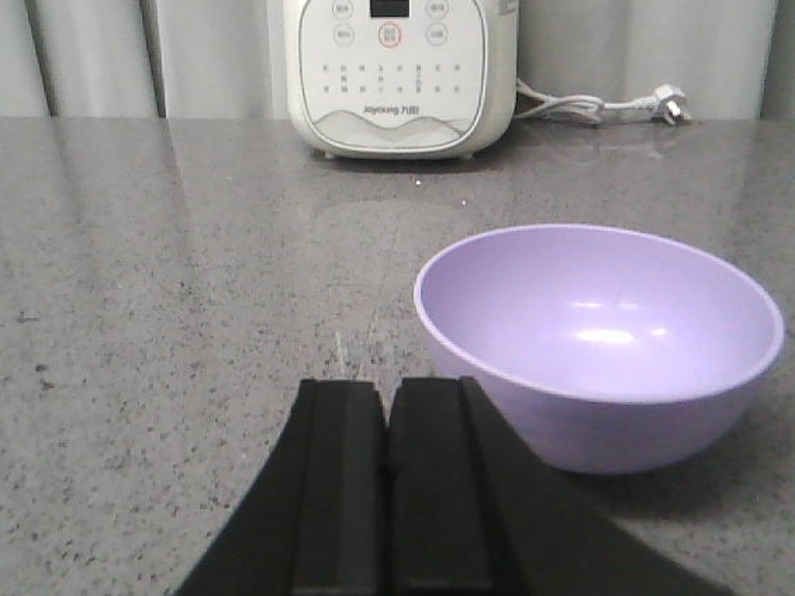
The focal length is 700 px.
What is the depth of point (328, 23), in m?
0.545
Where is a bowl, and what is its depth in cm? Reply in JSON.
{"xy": [622, 345], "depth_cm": 31.5}
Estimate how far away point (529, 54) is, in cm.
72.3
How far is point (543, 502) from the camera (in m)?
0.078
